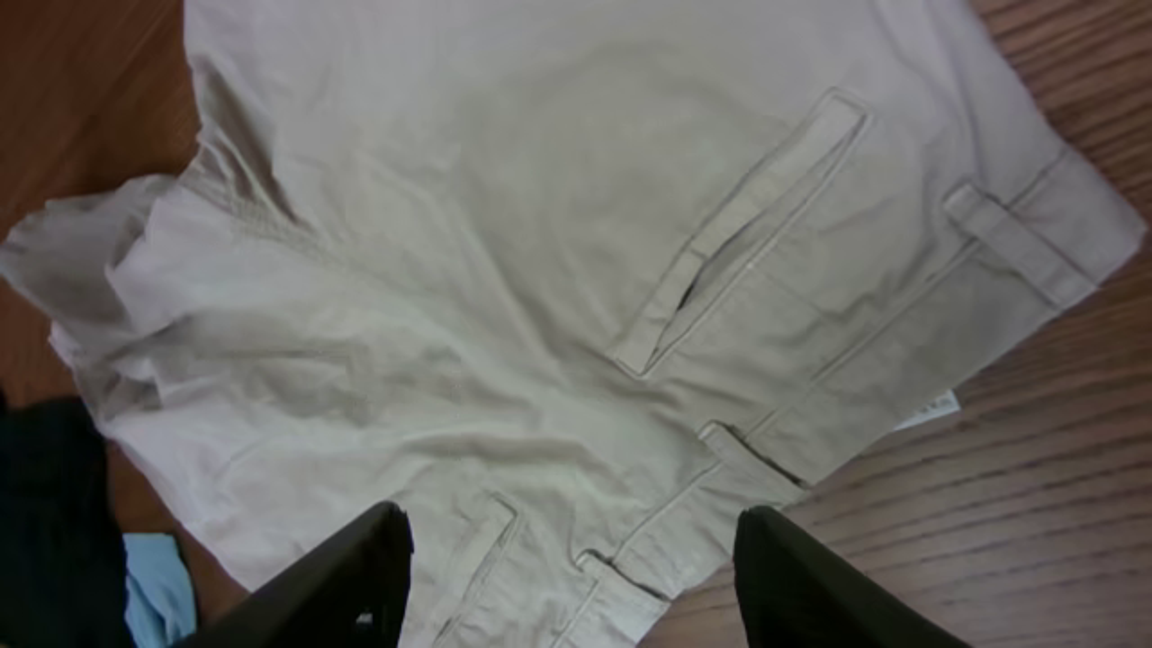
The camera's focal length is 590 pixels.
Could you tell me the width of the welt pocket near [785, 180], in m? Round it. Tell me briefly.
Width-wise, the welt pocket near [785, 180] comes in at 0.03 m.
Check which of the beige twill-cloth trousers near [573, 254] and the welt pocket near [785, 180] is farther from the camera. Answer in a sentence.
Measured from the camera, the farther of the beige twill-cloth trousers near [573, 254] and the welt pocket near [785, 180] is the beige twill-cloth trousers.
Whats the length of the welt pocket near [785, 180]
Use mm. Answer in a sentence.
The maximum extent of the welt pocket near [785, 180] is roughly 153 mm.
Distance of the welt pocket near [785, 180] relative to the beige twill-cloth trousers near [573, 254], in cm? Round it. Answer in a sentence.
The beige twill-cloth trousers near [573, 254] and the welt pocket near [785, 180] sit about 10 cm from each other.
